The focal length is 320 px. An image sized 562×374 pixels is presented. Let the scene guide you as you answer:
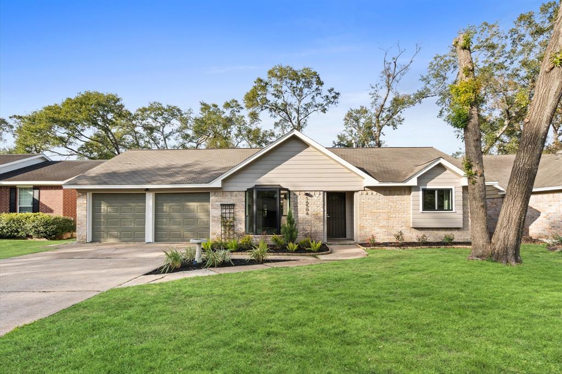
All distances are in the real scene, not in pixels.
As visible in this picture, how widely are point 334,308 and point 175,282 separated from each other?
3680 mm

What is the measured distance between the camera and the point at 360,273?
738cm

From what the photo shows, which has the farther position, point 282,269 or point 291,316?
point 282,269

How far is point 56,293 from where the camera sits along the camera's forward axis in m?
6.37

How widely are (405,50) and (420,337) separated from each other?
2802 centimetres

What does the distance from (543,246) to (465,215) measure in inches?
113

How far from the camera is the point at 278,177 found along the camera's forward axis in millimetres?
13781

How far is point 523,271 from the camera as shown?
7.58 meters

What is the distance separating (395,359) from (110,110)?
34.4 meters

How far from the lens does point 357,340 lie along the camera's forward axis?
392 cm

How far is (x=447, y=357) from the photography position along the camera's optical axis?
11.4 feet

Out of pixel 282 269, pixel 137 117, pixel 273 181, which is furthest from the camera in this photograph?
pixel 137 117

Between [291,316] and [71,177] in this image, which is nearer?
[291,316]

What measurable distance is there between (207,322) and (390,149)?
635 inches

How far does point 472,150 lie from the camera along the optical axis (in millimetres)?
9430

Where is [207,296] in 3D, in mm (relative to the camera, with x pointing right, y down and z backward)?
(-1329, 1976, -5758)

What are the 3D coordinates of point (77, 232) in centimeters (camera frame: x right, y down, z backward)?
(-933, 206, -1467)

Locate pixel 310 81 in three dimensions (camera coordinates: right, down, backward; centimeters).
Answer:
(285, -1028, -3105)

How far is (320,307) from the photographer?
507 cm

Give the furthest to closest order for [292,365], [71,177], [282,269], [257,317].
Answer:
1. [71,177]
2. [282,269]
3. [257,317]
4. [292,365]

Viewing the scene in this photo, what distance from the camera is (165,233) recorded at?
14.7 m

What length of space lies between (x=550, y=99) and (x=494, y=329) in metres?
6.80

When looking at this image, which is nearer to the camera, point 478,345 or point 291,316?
point 478,345
